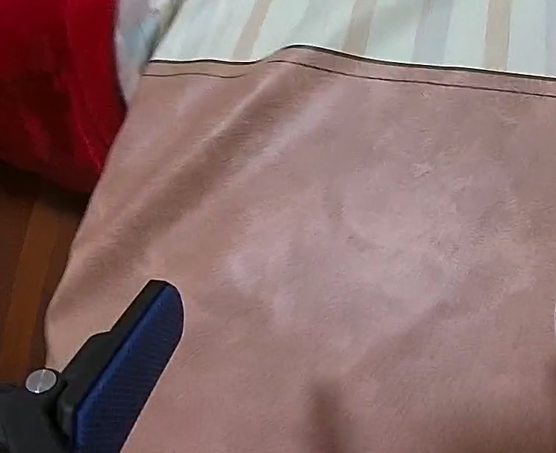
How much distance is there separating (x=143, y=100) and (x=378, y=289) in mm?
201

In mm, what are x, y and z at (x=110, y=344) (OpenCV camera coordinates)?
(-36, 26, 92)

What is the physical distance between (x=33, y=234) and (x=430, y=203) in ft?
3.291

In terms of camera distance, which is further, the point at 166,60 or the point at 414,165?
the point at 166,60

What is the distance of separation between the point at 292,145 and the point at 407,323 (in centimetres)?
10.9

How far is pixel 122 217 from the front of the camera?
0.881ft

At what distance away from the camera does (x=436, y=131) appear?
0.214m

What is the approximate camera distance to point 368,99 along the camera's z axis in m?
0.232

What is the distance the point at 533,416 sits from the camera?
0.162 meters

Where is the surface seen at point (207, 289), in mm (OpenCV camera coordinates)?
(-37, 33, 236)

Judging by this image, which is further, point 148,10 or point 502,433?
point 148,10

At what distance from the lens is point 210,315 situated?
0.759 feet

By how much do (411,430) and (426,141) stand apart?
0.453ft

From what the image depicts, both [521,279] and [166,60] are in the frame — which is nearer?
[521,279]

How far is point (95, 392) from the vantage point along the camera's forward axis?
0.078 metres

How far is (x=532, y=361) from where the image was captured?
169 mm

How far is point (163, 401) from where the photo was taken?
228 mm

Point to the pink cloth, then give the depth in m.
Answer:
(363,226), 0.215 m
